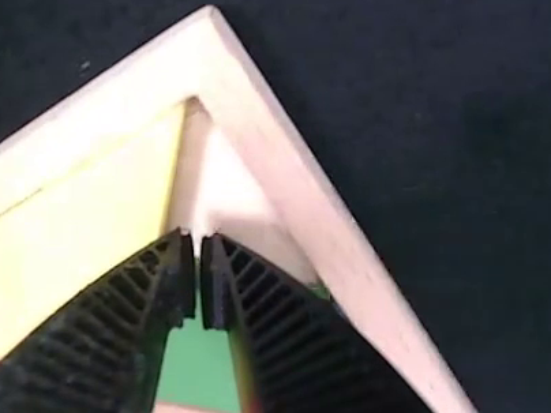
Seen from the camera, the spot at pixel 307,402 lies at a depth of 8.9 cm.
Seen from the camera, the spot at pixel 182,180 lies at a depth of 12.3 cm.
Seen from the camera, the spot at pixel 454,21 lies at a depth of 10.9 cm.
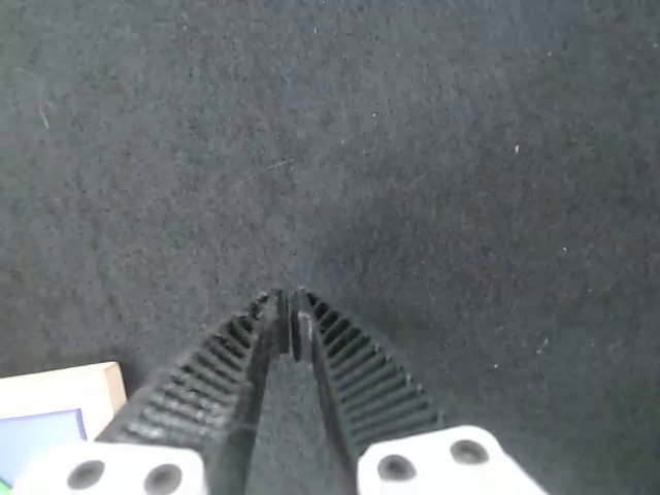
Seen from the camera, the spot at pixel 105,349 lies at a depth of 14.9 cm.
Seen from the camera, the spot at pixel 367,418 lies at a depth of 8.5 cm.
Seen from the camera, the spot at pixel 95,42 lies at a depth of 14.4 cm.
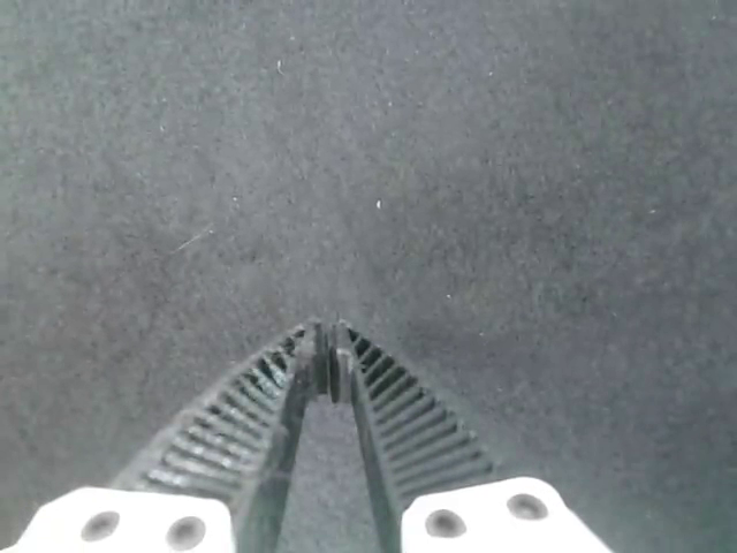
Seen from the camera, the spot at pixel 411,493 lies at a depth of 8.1 cm.
Seen from the camera, the spot at pixel 39,205 lies at a depth of 15.6 cm.
Seen from the camera, the spot at pixel 405,86 lies at a depth of 13.6 cm.
